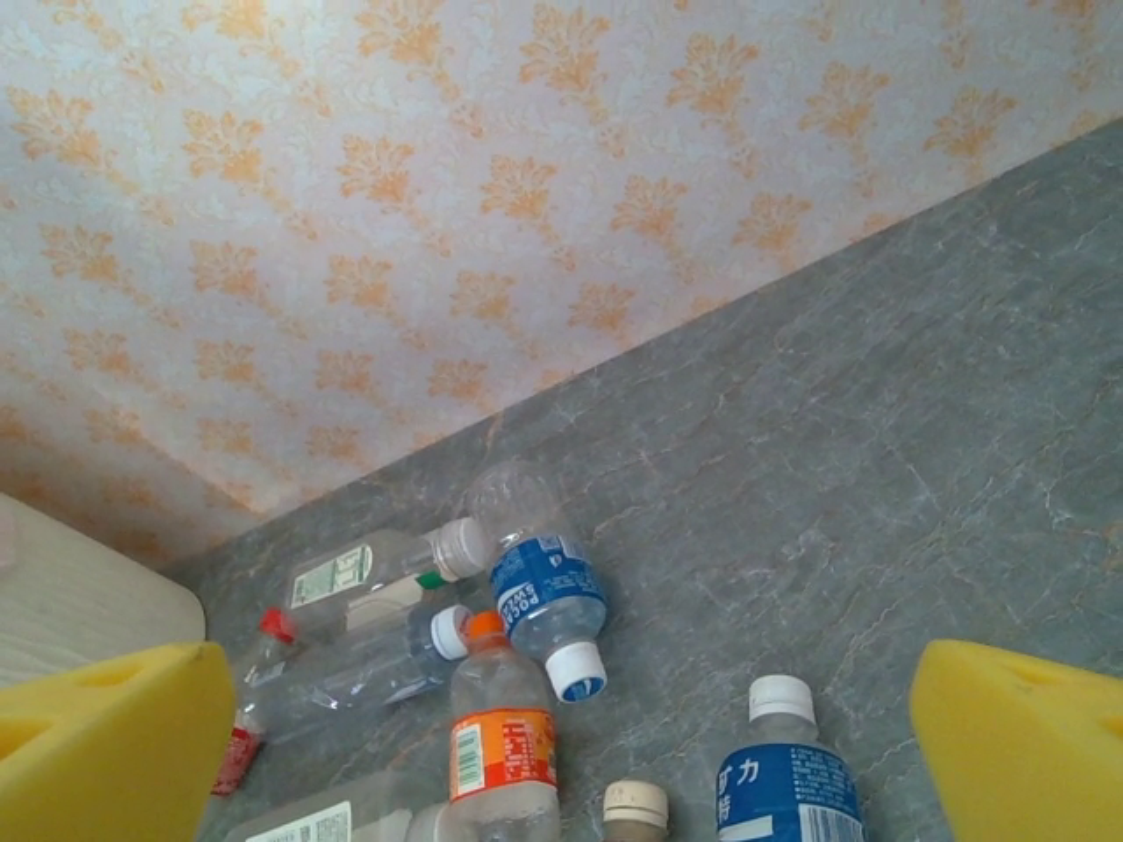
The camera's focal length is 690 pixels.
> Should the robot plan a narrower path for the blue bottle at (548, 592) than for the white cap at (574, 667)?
no
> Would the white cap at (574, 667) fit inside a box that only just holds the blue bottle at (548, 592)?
yes
